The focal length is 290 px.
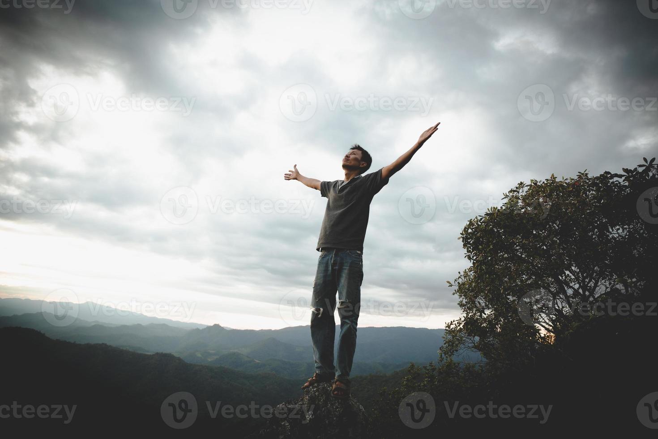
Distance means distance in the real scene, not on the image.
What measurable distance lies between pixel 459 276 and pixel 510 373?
3734 millimetres

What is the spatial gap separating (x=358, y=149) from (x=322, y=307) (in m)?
2.90

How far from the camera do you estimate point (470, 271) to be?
38.5 ft

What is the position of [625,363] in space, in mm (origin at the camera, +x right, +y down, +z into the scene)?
(8464, 4120, 8234)

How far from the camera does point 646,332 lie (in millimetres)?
7941

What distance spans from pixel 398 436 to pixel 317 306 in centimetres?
1512

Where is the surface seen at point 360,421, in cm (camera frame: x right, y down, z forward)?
(43, 281, 401)

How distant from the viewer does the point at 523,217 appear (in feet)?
36.1

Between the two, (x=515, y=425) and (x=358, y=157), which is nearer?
(x=358, y=157)

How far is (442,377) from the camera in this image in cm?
1109

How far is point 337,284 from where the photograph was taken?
4.50 metres

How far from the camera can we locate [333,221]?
15.3 ft

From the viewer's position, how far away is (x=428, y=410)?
11820 mm

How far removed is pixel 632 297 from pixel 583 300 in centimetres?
173

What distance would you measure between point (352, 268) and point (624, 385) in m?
9.76

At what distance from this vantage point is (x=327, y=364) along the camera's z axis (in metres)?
4.49

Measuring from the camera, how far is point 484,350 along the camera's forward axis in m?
10.7

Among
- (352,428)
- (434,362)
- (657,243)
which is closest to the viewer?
(352,428)

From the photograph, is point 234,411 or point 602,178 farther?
point 602,178

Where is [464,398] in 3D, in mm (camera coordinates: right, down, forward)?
(4974, 6531, 10562)

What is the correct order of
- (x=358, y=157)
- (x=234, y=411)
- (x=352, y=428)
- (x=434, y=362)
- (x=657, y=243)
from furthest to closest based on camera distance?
1. (x=434, y=362)
2. (x=657, y=243)
3. (x=234, y=411)
4. (x=358, y=157)
5. (x=352, y=428)

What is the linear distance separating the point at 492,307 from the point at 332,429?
925 cm

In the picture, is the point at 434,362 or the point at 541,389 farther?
the point at 434,362
